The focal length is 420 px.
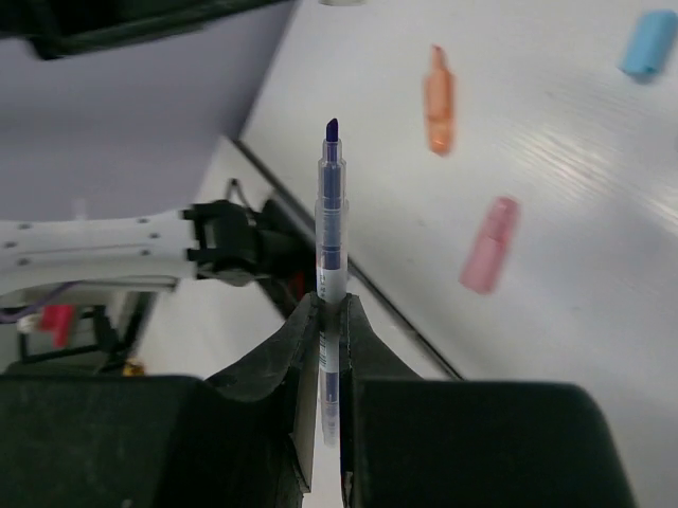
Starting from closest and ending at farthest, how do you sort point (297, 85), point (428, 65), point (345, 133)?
point (428, 65)
point (345, 133)
point (297, 85)

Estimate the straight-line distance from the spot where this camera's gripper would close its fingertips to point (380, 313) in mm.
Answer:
302

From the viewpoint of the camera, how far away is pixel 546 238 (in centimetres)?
33.7

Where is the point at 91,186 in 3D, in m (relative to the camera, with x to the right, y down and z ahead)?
(-0.405, -0.101, 0.651)

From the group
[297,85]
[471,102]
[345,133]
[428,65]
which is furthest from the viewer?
[297,85]

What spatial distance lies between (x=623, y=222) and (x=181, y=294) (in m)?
0.723

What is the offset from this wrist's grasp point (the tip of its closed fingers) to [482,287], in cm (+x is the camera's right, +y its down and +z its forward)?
(12.4, 1.3, 21.5)

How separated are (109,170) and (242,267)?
1.168ft

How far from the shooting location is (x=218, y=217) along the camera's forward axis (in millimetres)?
452

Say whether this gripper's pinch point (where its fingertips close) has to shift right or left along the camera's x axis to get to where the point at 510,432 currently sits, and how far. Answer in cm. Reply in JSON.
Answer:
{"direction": "right", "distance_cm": 1.8}

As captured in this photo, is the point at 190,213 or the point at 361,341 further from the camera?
the point at 190,213

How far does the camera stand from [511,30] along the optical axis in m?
0.374

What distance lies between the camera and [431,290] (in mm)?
409

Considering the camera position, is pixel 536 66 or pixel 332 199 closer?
pixel 332 199

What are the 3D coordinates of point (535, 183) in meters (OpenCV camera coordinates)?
(0.157, -0.057, 0.347)

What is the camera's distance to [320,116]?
55.4cm

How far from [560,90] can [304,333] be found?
337mm

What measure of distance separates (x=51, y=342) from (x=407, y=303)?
1631mm

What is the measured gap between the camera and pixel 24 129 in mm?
558

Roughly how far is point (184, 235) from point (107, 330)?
55.77 inches

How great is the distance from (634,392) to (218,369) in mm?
575

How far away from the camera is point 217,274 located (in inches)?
17.67

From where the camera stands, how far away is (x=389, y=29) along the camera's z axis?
48.1cm

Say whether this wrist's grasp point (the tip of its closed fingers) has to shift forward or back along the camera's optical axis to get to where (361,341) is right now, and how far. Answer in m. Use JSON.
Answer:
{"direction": "back", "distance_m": 0.051}

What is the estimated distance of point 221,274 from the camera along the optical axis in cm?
45.1

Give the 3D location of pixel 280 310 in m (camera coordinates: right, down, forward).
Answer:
(-0.093, 0.082, 0.573)
